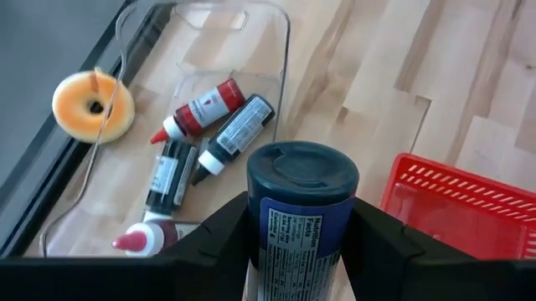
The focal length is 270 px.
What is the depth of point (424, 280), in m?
0.054
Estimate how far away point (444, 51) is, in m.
0.310
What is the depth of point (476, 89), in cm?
29.4
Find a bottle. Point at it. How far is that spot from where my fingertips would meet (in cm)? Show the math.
Where the fingertips would meet: at (295, 200), depth ~ 11.0 cm
Bottle: at (220, 101), depth ~ 29.3 cm
Ahead = object depth - fingertip depth = 29.3 - 11.0 = 18.3 cm
Right of the fingertips ~ -6.4 cm
Down from the fingertips ~ -7.4 cm
Distance = sqrt(ahead**2 + right**2 + down**2) = sqrt(18.3**2 + (-6.4)**2 + (-7.4)**2) = 20.8 cm
